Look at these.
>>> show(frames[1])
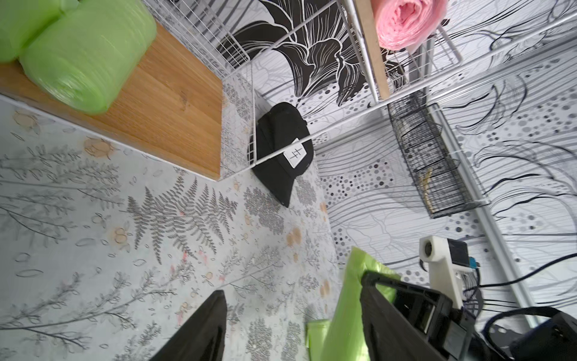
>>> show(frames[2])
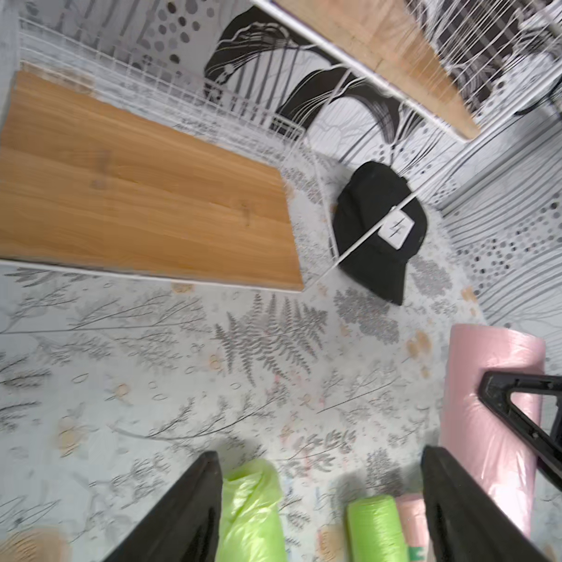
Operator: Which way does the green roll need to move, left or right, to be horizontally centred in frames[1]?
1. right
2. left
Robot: 1
